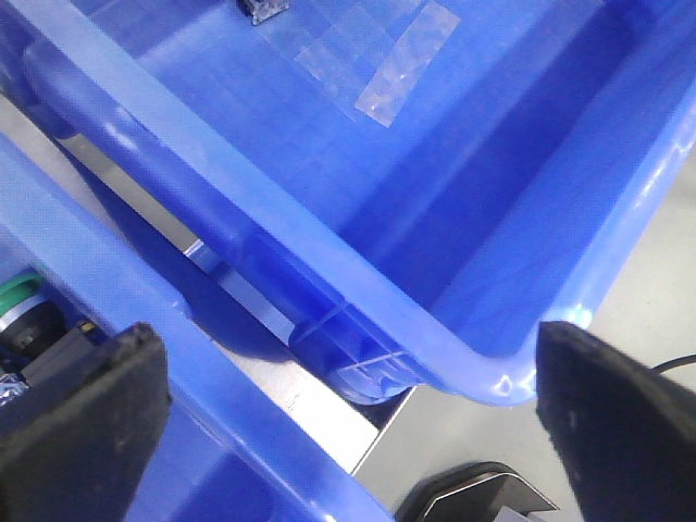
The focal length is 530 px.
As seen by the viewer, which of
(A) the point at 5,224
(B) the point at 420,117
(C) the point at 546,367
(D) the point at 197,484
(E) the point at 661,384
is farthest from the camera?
(B) the point at 420,117

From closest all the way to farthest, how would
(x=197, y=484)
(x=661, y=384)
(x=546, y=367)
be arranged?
(x=661, y=384), (x=546, y=367), (x=197, y=484)

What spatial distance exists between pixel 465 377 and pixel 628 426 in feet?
0.300

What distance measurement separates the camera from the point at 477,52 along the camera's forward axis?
420 millimetres

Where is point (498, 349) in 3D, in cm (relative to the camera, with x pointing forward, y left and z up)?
(19.1, -5.3, -3.9)

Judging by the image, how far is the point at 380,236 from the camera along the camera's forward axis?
35.7 centimetres

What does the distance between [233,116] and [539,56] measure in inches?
10.05

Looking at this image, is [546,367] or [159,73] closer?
[546,367]

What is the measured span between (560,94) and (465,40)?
0.087 meters

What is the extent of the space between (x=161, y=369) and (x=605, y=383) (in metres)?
0.072

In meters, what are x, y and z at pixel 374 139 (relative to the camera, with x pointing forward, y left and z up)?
(0.375, -0.018, 0.070)

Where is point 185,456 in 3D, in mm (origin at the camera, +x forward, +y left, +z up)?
(296, 89, -119)

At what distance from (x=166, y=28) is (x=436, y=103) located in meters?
0.191

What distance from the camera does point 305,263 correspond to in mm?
168

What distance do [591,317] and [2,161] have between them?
0.192 metres

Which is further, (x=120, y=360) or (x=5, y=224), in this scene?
(x=5, y=224)

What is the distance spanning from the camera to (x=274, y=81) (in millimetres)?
365

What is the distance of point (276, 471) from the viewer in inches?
5.82

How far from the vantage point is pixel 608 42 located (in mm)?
458

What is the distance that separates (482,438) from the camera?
0.932 metres

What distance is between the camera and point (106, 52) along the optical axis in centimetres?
17.0

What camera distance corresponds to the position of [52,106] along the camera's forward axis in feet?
0.636

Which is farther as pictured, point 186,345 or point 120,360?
point 186,345
